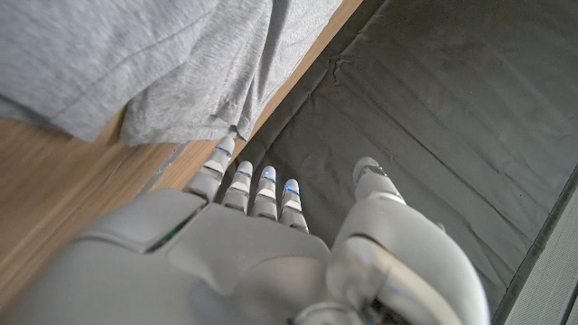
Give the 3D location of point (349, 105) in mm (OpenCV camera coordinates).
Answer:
(179, -159, 553)

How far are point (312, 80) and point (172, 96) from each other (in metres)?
0.471

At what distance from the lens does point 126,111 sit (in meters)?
0.140

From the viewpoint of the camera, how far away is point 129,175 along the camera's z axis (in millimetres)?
203

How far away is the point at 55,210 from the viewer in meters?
0.152

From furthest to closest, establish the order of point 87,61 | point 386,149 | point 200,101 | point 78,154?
1. point 386,149
2. point 200,101
3. point 78,154
4. point 87,61

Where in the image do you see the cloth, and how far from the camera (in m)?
(135, 62), 0.110 m

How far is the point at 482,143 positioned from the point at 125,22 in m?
0.823

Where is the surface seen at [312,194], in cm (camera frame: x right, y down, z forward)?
(6.8, 6.4, 51.1)

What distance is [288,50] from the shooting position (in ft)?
1.039

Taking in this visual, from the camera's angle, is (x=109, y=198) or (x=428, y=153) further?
(x=428, y=153)

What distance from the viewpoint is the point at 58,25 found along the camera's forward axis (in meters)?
0.079

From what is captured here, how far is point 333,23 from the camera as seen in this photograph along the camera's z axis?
1.698 ft

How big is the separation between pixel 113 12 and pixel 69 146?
90mm

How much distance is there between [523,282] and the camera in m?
0.552

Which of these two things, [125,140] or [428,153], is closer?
[125,140]

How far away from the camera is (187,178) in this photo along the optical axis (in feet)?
1.116

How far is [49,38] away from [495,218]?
862mm
